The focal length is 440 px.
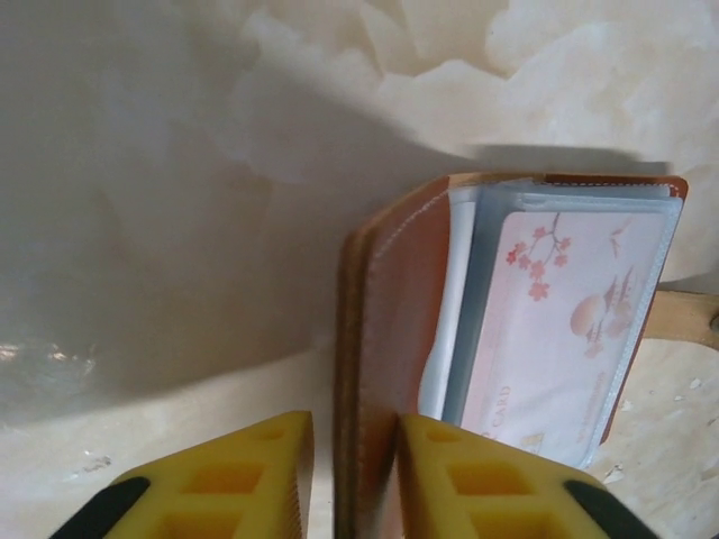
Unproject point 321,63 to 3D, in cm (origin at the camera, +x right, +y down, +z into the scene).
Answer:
(-0.6, -4.3, 9.0)

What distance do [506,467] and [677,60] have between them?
0.431 ft

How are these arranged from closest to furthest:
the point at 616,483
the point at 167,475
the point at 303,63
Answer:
the point at 167,475 → the point at 303,63 → the point at 616,483

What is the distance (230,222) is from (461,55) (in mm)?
65

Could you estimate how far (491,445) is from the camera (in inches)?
2.94

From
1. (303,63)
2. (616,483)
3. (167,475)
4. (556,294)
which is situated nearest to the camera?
(167,475)

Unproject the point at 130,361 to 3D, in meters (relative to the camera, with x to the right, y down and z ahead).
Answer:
(-0.048, 0.019, 0.096)

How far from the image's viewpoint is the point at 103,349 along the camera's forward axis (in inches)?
3.67

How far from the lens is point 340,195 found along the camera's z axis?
102 millimetres

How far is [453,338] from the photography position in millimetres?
111

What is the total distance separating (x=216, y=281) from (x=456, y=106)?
6.9cm

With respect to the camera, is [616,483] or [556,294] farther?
[616,483]

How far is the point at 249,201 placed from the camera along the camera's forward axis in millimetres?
94

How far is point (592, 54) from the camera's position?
115 mm

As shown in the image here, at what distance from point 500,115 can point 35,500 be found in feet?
0.468

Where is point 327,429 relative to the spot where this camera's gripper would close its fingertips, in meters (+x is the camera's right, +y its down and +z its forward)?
(-0.008, 0.010, 0.032)

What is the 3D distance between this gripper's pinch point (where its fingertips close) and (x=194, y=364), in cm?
4.0

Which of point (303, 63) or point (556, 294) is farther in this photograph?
point (556, 294)

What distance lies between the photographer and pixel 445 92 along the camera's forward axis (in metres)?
0.103

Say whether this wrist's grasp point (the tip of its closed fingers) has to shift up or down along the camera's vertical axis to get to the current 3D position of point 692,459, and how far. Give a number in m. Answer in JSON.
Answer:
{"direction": "down", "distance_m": 0.067}

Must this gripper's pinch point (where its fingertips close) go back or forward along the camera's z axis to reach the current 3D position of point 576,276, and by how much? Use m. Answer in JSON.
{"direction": "forward", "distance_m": 0.017}

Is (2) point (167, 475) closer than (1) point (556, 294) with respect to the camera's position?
Yes

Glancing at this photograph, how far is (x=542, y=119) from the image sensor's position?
0.383 feet

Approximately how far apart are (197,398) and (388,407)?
48mm

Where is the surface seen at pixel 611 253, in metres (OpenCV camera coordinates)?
(0.067, -0.005, 0.113)

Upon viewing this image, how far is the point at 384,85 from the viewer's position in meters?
0.097

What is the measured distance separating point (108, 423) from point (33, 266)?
4.0 centimetres
